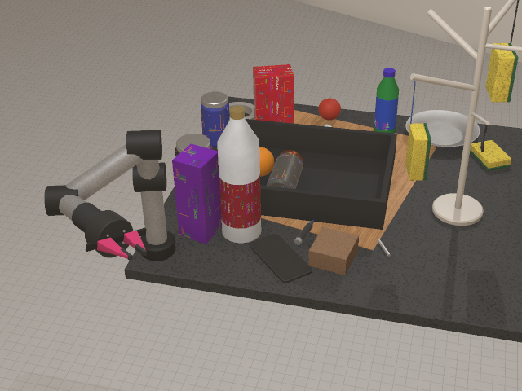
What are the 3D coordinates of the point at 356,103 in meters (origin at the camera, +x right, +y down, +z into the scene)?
(0.458, -0.439, 3.900)

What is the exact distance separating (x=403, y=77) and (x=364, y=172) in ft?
7.278

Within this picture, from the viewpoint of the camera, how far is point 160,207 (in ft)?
5.551

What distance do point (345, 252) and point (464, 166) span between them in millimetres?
343

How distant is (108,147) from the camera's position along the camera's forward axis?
361.4cm

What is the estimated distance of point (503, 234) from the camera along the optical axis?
1807mm

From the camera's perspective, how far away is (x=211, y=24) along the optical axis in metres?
4.696

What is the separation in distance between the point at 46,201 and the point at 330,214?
0.631 metres

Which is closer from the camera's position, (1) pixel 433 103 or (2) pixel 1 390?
(2) pixel 1 390

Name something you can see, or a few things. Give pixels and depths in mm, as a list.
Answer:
- box (333, 251): 1699 mm
- jar (286, 170): 1903 mm

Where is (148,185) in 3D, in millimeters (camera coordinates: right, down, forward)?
(-227, -21, 1642)

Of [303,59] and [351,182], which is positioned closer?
[351,182]

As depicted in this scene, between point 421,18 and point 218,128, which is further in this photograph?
point 421,18

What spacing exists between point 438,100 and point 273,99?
2.013 m

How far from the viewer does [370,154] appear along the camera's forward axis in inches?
80.98

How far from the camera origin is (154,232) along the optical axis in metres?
1.720

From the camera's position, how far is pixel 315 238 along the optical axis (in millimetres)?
1806

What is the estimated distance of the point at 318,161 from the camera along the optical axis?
2054 millimetres
